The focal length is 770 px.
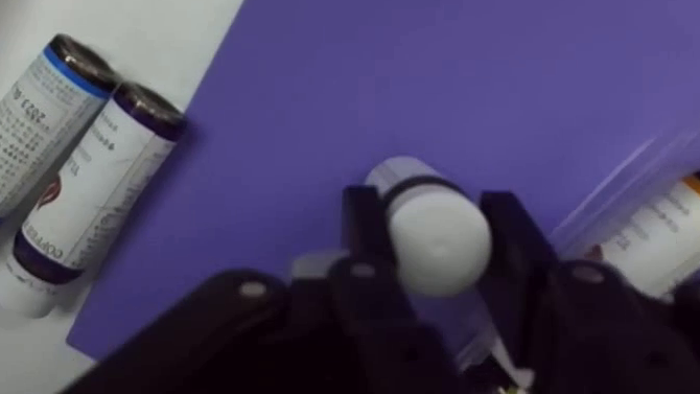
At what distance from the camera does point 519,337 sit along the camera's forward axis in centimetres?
14.5

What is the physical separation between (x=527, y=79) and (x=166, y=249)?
12.6cm

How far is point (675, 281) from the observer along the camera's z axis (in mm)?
220

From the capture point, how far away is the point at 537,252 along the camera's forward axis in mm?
143

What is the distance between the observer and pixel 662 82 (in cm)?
23.5

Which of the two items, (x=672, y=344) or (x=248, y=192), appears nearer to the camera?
(x=672, y=344)

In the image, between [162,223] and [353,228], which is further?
[162,223]

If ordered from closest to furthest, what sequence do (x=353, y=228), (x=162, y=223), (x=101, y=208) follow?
(x=353, y=228) → (x=101, y=208) → (x=162, y=223)

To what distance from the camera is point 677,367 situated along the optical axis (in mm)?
101

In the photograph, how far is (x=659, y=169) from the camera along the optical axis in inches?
9.11

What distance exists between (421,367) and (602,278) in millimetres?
48

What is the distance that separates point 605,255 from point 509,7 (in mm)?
78

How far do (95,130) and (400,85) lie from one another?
0.308ft

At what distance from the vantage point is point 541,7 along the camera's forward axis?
0.763 feet

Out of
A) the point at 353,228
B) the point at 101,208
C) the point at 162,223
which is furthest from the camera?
the point at 162,223

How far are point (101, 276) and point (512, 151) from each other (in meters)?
0.138

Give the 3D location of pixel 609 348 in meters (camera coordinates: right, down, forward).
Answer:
(0.034, 0.020, 0.104)

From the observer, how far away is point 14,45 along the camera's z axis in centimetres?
24.0

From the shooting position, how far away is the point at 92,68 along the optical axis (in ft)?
0.738

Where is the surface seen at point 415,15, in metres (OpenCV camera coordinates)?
(0.020, -0.056, 0.234)

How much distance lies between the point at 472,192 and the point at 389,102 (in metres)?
0.038

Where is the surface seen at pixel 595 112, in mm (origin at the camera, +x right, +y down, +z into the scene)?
(74, -26, 237)
